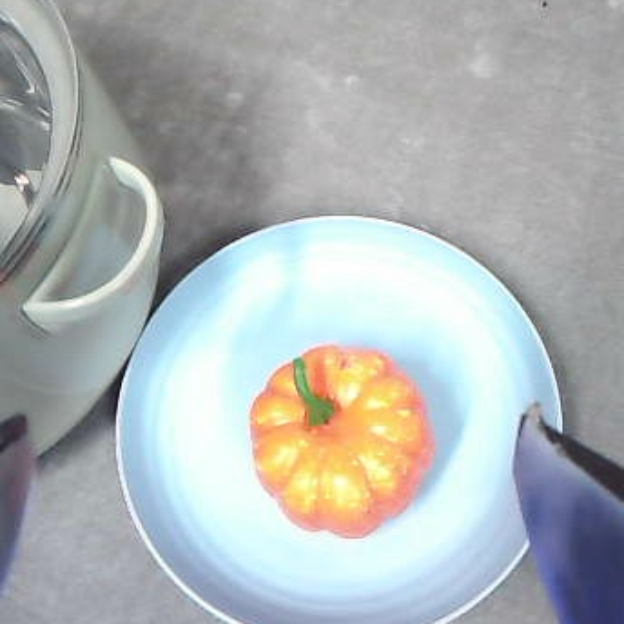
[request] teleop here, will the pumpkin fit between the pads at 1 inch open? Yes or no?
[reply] no
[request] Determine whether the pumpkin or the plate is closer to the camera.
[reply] the pumpkin
